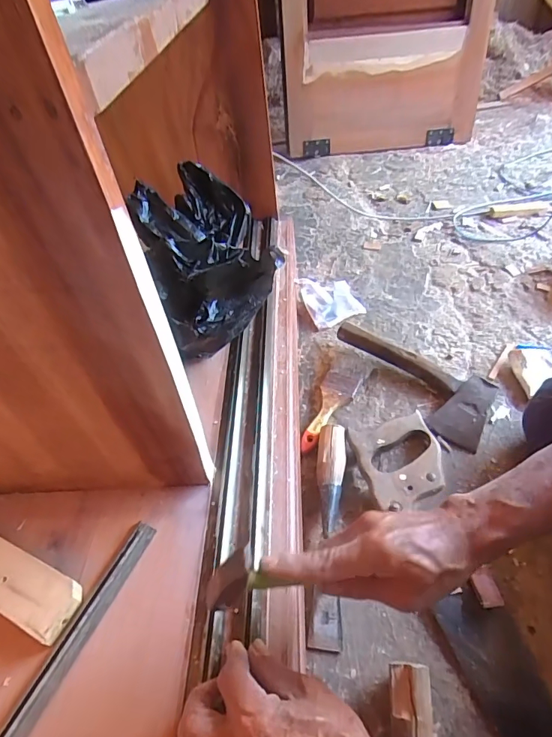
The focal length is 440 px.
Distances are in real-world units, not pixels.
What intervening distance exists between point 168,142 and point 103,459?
0.59m

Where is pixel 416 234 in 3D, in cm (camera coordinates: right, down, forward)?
(33.6, -31.8, 104.9)

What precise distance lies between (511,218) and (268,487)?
38.29 inches

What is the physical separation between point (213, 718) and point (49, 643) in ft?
0.55

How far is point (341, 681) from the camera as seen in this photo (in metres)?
0.45

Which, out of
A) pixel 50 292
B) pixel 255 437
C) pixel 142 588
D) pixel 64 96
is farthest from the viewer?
pixel 255 437

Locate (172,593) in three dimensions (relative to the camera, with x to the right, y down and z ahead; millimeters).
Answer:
(-94, 206, 396)

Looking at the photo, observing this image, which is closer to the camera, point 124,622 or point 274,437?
point 124,622

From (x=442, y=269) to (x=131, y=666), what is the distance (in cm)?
87.8

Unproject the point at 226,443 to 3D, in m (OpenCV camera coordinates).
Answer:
(-0.059, 0.090, 0.519)

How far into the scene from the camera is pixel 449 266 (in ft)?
3.09

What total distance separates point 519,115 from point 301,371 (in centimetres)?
145.4

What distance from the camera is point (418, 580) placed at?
315 mm

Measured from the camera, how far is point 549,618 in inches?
18.39

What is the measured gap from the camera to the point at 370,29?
1278 millimetres

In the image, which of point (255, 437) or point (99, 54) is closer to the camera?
point (99, 54)

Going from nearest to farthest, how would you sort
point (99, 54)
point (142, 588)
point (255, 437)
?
1. point (99, 54)
2. point (142, 588)
3. point (255, 437)

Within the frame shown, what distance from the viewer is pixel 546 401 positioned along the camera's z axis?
0.56m

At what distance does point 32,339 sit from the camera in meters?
0.33

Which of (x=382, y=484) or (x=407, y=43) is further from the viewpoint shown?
(x=407, y=43)

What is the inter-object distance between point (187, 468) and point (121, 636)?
0.15 meters

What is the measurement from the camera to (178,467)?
45.0 centimetres

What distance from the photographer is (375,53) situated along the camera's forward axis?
1.29 meters
